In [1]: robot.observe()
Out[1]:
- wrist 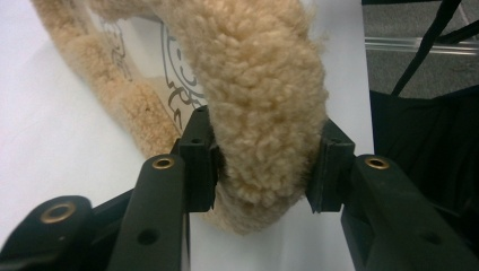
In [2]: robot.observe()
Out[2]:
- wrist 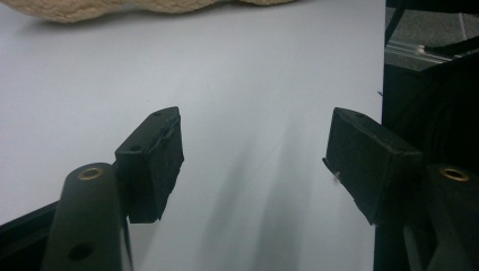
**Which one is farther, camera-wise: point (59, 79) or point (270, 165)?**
point (59, 79)

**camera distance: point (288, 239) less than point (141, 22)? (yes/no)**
yes

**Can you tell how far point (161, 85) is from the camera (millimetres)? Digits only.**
173

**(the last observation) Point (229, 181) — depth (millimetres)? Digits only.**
135

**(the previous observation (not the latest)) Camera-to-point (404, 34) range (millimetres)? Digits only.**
1079

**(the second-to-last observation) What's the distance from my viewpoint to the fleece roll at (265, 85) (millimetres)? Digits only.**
72

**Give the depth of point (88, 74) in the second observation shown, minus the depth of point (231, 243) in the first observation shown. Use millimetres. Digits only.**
48

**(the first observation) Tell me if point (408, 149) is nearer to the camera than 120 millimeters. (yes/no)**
no

